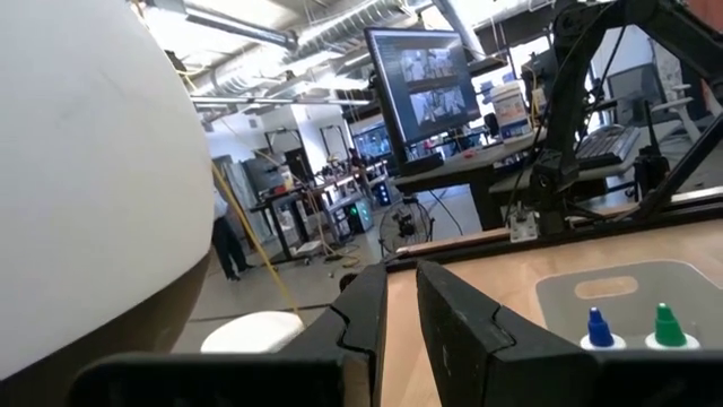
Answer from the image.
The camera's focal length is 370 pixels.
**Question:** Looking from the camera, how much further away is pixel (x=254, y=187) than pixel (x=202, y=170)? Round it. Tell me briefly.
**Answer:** Just about 14 ft.

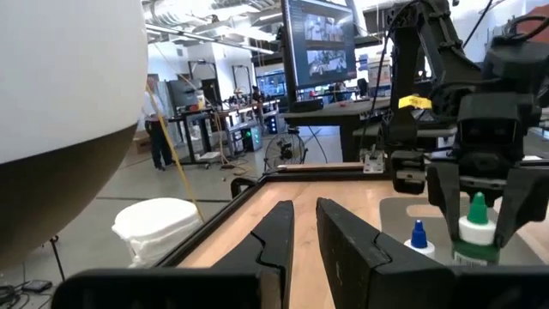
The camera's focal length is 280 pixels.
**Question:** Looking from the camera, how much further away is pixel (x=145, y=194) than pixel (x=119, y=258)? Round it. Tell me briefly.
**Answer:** Just about 4 ft.

